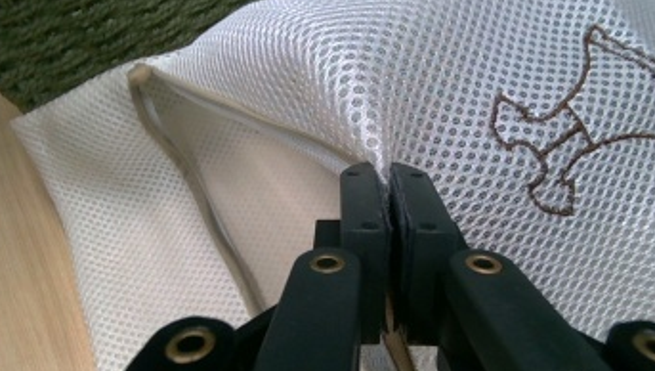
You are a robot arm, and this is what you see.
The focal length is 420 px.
Work out how far the spot near (188, 174) is from the camera's viewpoint. Roughly is fine.
24 cm.

What is the depth value of the spot at pixel (111, 238)? Roughly is fine.
24 cm.

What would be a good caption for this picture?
A black gripper at the beige-trimmed edge of a white mesh fabric item with brown stitching.

How far apart are the spot at pixel (327, 96) and the spot near (188, 174) in real space, point to point? Roughly is fine.
14 cm.

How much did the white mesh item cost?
The photo can't tell us its price.

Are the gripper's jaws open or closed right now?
Closed, or very nearly

What's the camera depth reading for the spot at pixel (604, 20)? Roughly is fine.
16 cm.

